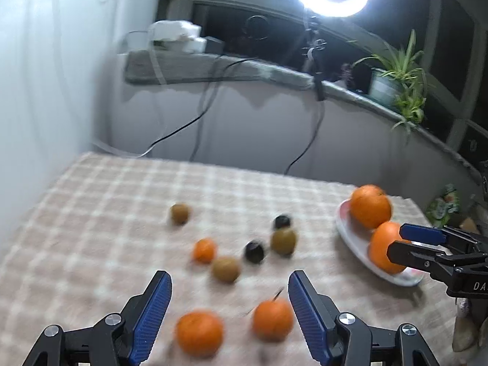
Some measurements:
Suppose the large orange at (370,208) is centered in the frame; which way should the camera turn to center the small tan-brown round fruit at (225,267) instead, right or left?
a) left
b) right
a) left

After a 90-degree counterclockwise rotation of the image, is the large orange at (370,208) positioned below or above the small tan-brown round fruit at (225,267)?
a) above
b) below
a) above

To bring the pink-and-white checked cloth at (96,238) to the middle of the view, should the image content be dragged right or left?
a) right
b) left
a) right

